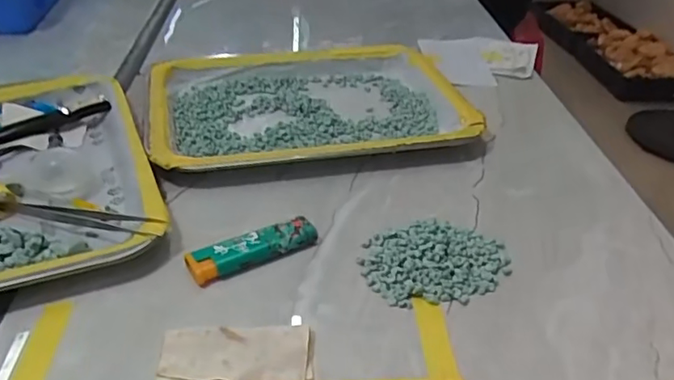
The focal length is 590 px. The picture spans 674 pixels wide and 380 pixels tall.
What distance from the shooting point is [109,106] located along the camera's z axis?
0.493 m

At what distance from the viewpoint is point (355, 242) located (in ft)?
1.239

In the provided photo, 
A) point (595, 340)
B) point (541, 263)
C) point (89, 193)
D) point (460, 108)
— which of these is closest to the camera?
point (595, 340)

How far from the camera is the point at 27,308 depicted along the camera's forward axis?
1.064 ft

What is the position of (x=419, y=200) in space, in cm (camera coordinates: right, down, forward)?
(5.9, 0.7, 42.1)

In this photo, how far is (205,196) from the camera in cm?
42.1

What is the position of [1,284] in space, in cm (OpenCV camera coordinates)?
(-17.9, 5.0, 31.6)

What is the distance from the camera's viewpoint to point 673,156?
2.517 meters

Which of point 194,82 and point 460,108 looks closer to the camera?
point 460,108

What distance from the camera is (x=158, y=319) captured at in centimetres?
32.1

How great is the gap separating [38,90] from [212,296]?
0.335 meters

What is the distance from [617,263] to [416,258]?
0.423ft

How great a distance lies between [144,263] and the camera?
0.349 m

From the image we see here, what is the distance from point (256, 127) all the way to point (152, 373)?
0.259 meters

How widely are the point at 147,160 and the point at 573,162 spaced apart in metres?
0.329

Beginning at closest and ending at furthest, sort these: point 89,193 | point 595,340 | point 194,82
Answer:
point 595,340, point 89,193, point 194,82

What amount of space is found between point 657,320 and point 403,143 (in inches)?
8.08

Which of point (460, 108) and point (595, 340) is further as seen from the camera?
point (460, 108)

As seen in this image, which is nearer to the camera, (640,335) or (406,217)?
(640,335)

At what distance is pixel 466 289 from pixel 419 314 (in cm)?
3.5

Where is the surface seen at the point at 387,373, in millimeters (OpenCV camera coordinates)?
(25, 90, 292)

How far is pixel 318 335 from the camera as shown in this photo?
310 millimetres

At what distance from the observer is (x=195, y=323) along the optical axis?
0.313m
